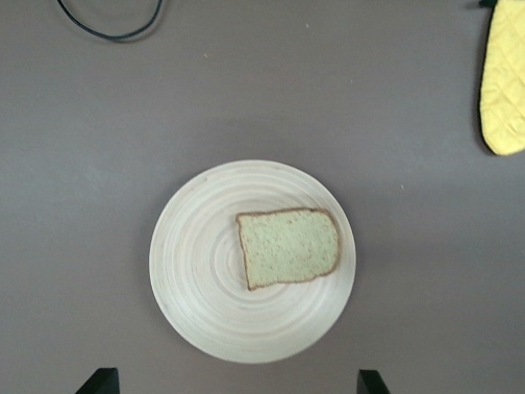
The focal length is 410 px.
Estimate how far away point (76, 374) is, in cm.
62.6
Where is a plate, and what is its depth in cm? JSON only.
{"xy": [266, 324], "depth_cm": 62.0}
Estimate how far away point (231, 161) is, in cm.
60.9
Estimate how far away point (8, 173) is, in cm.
57.8
